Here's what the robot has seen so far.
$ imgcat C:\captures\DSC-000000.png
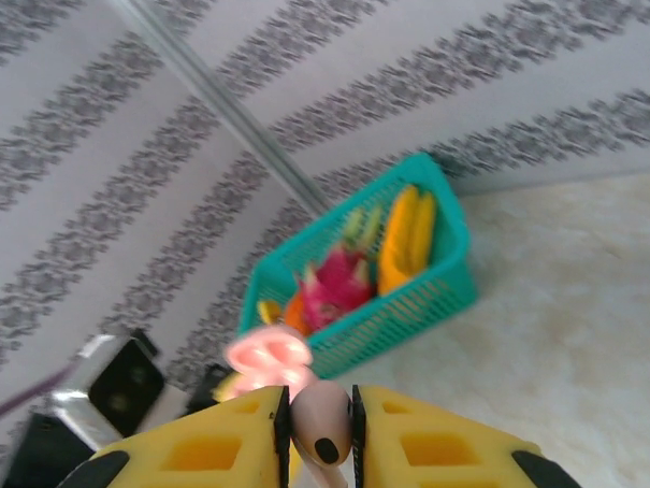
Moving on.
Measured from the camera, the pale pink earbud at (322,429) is 8.4 cm away.
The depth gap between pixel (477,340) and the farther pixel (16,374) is 11.7 cm.
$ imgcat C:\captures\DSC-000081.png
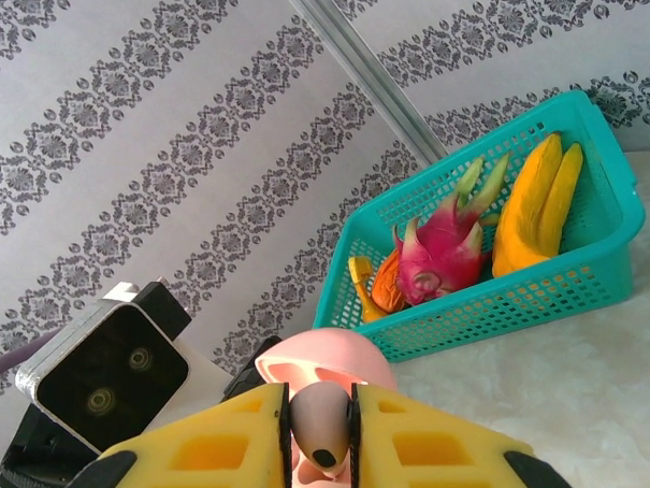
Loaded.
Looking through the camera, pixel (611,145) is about 37.4 cm away.
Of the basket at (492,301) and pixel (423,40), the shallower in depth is the basket at (492,301).
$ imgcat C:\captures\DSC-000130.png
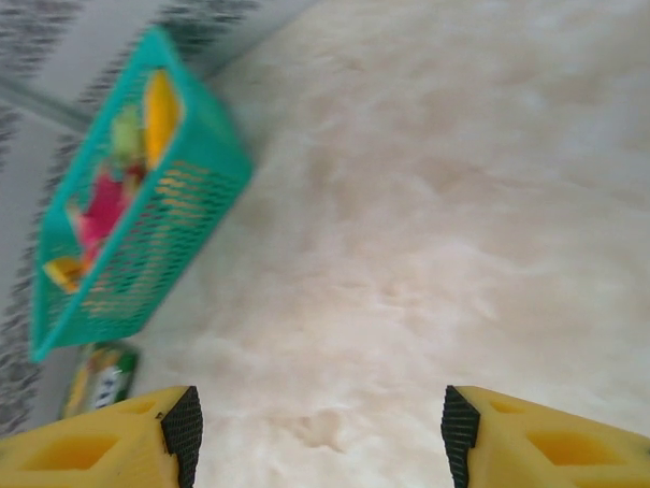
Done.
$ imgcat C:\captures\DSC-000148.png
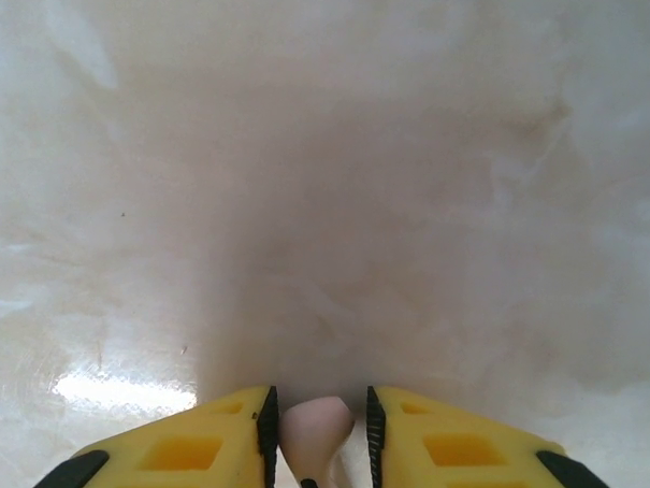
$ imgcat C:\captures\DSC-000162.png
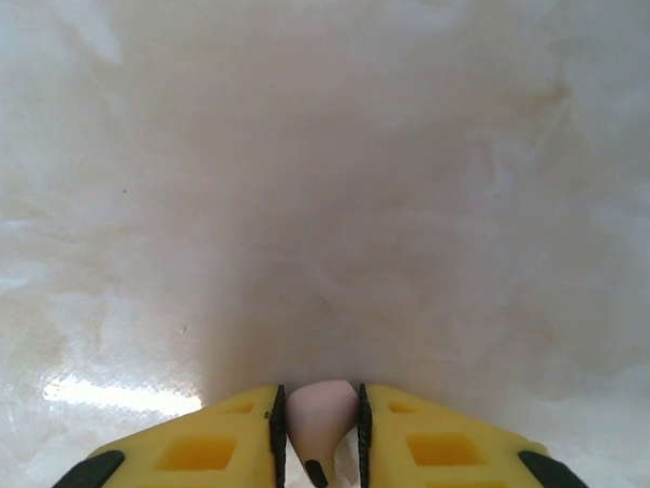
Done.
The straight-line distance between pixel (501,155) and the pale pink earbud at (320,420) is 6.4 cm.
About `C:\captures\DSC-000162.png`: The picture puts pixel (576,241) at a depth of 8.6 cm.
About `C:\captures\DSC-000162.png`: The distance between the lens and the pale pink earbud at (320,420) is 8.6 cm.
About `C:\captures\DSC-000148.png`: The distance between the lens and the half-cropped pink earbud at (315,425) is 8.6 cm.
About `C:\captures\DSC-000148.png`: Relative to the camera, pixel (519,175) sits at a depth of 8.2 cm.
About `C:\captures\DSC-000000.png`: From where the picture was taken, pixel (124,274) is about 68.0 cm away.
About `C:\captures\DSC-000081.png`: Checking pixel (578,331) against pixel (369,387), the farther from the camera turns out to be pixel (578,331).
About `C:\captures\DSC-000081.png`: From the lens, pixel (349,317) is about 54.9 cm away.
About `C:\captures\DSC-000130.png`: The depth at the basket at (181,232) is 44.5 cm.
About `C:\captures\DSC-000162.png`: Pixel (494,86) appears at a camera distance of 8.1 cm.
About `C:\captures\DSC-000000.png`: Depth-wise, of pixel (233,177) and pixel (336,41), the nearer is pixel (336,41).
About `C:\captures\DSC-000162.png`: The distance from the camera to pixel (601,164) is 8.4 cm.
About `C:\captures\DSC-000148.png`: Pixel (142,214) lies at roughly 8.5 cm from the camera.
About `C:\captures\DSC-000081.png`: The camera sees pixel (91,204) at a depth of 58.8 cm.
